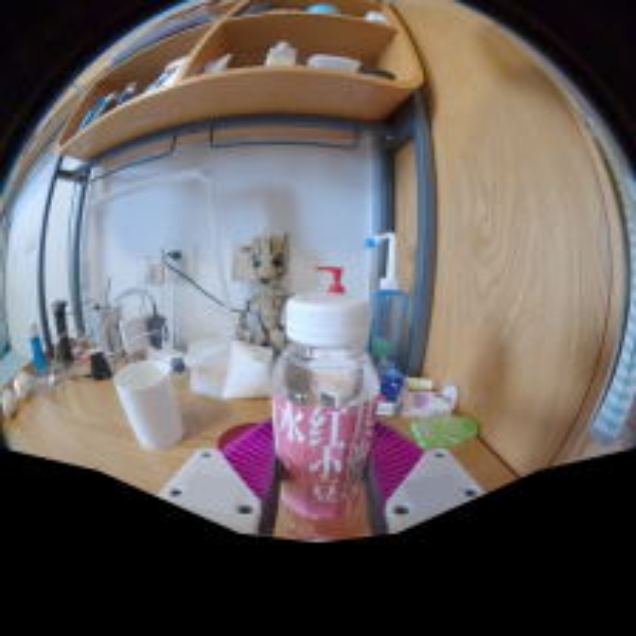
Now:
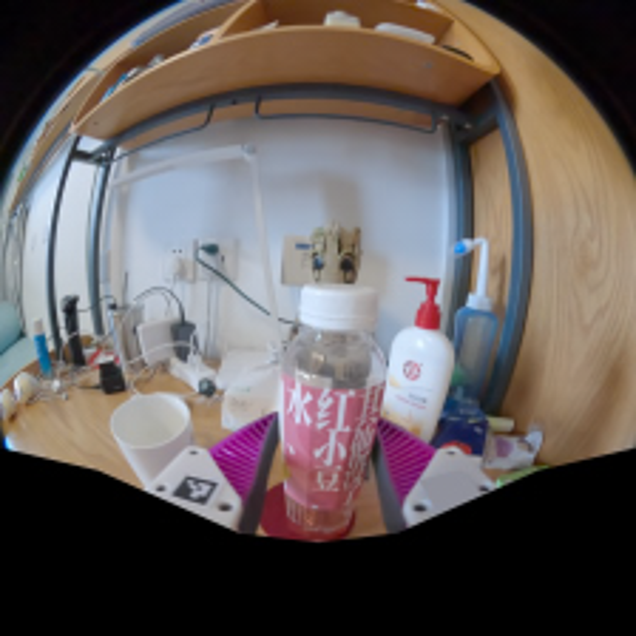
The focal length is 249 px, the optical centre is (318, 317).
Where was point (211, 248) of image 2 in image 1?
[176, 254]
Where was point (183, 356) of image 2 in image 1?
[157, 344]
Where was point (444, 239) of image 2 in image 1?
[368, 234]
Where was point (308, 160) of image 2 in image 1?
[252, 176]
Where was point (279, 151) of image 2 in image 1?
[229, 170]
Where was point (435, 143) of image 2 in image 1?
[363, 153]
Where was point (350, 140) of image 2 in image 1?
[288, 156]
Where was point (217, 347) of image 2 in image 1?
[183, 337]
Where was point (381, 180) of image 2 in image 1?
[313, 189]
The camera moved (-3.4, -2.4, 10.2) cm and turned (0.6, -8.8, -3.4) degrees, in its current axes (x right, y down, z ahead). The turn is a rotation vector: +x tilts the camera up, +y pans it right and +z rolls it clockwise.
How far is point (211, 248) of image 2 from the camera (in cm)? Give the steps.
Match in image 1: (176, 254)
Lens distortion: too large to triangulate
Estimated depth ~ 42.1 cm
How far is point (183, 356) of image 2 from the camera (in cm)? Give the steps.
Match in image 1: (157, 344)
Lens distortion: too large to triangulate
Estimated depth ~ 37.4 cm
